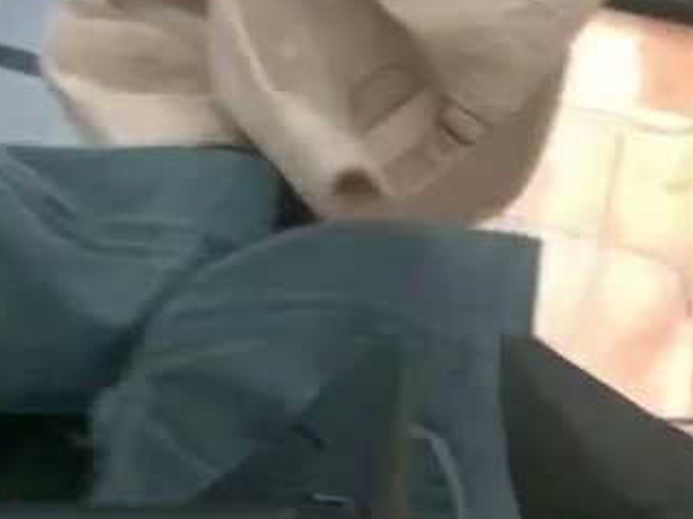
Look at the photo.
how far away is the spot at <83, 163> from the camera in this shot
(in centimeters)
19.4 centimeters
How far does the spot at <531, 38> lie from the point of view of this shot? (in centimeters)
28.5 centimeters
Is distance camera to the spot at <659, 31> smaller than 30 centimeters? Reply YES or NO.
NO
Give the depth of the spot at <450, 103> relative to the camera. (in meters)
0.325 meters
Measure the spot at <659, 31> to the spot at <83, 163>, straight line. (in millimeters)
473 millimeters
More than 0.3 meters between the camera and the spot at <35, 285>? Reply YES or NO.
NO
